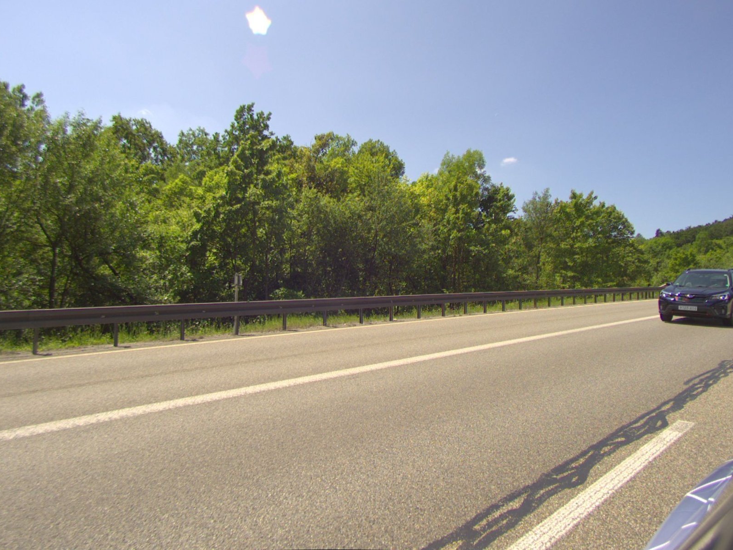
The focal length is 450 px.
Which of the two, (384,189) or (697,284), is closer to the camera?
(697,284)

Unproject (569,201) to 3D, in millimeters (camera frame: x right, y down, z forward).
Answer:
(19286, -6772, 44737)

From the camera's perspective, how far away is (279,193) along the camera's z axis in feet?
62.2

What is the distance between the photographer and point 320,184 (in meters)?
26.2

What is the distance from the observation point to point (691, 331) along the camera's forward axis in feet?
40.6

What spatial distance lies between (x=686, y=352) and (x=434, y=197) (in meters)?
22.0

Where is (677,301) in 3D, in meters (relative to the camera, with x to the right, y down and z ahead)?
(9.52, 0.77, 14.68)

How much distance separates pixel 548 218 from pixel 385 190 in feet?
71.8

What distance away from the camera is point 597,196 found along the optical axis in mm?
37036

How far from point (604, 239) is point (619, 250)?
2.00 metres

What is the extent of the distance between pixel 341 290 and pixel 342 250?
2.30 metres

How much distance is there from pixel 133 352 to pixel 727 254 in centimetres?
9819

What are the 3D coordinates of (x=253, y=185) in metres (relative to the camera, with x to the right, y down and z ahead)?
(-4.82, -3.67, 19.07)

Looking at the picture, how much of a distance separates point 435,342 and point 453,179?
25791 mm

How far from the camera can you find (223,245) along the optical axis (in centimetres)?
1986

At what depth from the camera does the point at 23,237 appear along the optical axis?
13600mm

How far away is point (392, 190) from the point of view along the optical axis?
76.1 feet

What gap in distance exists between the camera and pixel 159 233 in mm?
15367

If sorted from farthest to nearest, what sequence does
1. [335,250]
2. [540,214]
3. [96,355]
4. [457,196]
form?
[540,214], [457,196], [335,250], [96,355]

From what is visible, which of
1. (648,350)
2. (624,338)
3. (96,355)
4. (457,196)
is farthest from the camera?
(457,196)

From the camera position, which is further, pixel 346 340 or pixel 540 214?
pixel 540 214

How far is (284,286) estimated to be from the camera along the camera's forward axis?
23.9 metres
